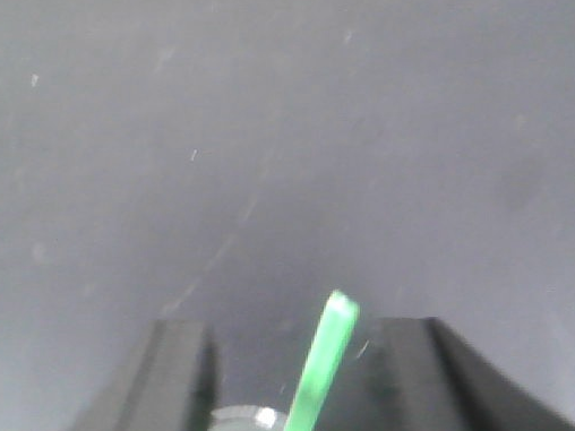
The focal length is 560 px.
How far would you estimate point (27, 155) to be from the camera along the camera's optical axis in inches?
9.80

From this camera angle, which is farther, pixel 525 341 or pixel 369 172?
pixel 369 172

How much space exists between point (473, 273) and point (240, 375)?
0.347 feet

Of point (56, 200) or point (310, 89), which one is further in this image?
point (310, 89)

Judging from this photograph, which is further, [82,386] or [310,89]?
[310,89]

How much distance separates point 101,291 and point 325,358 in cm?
10.8

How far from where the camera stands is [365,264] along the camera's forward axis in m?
0.237

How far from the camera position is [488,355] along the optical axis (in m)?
0.223

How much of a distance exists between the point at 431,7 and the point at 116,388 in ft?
0.665

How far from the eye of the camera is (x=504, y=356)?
0.729 feet

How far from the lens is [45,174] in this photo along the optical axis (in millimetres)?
243

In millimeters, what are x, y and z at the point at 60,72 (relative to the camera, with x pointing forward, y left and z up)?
(265, 107, 67)

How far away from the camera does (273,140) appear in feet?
0.880

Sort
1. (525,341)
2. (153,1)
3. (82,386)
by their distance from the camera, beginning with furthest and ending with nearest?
(153,1) → (525,341) → (82,386)

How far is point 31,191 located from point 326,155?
13.0 centimetres

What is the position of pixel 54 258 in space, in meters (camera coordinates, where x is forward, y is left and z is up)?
(0.225, 0.092, -0.017)

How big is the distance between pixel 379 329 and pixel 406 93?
0.372 ft

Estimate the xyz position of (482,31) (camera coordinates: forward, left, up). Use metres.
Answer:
(0.223, -0.078, 0.074)

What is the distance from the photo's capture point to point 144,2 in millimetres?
271

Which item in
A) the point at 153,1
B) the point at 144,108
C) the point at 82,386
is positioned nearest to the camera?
the point at 82,386

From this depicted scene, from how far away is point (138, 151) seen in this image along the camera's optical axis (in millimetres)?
237

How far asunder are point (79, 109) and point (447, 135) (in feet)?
0.547

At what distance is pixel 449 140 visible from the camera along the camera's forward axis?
25.3cm
